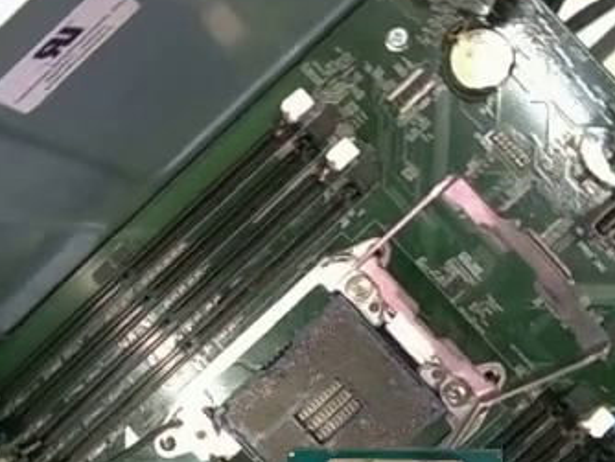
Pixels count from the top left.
measured depth of point column 485, row 98 - 24.1 cm.
point column 234, row 330 camera range - 24.2 cm.
Euclidean distance the socket at column 326, row 398 to point column 485, row 98 - 11.2 cm.
depth reading for the socket at column 326, row 398 - 23.8 cm.
point column 533, row 21 z-depth - 24.1 cm.
Euclidean point column 52, row 271–point column 115, row 422 - 5.4 cm.
